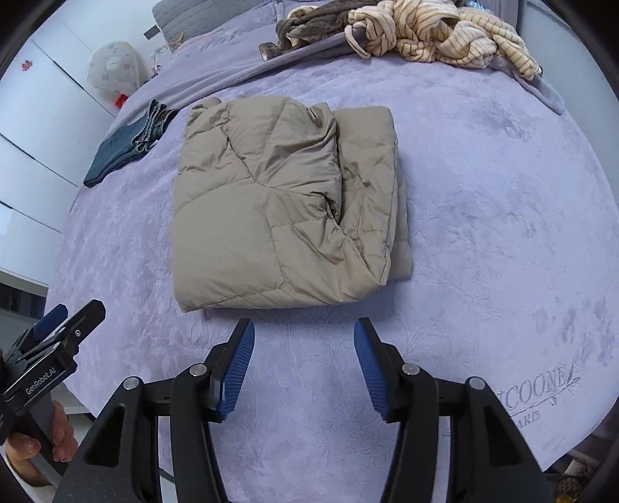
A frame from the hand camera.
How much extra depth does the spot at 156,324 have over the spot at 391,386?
The gap is 267 mm.
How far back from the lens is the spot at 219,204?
235 mm, roughly.
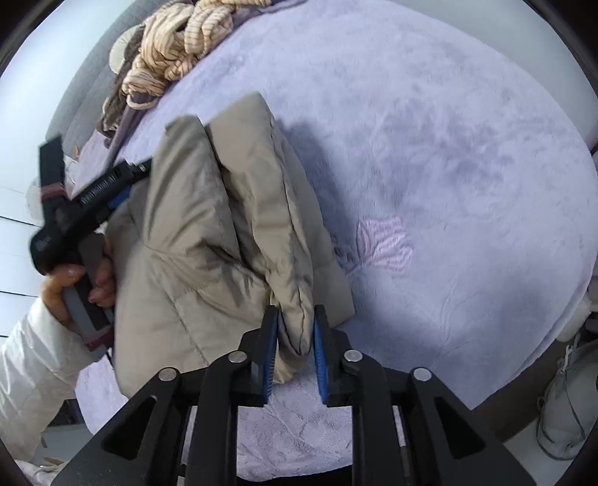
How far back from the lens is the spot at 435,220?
151 mm, roughly.
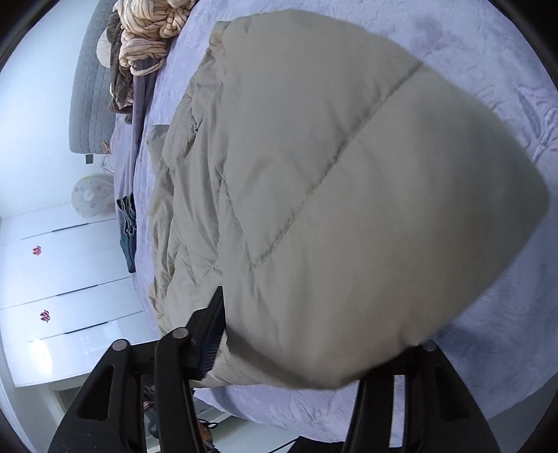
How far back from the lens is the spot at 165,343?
67 mm, roughly.
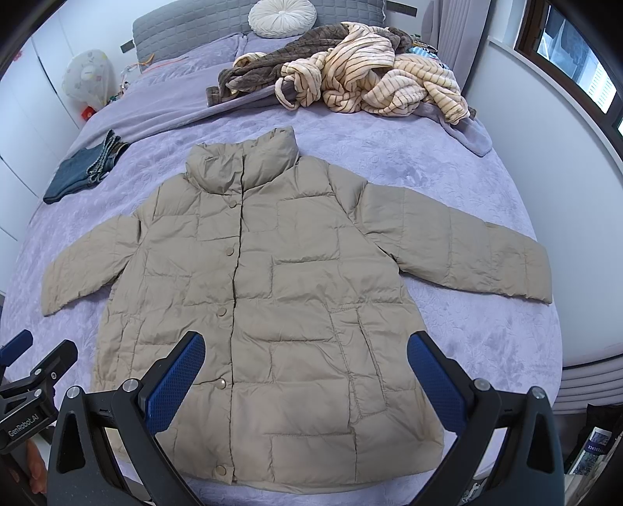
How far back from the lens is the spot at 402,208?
377 mm, roughly.
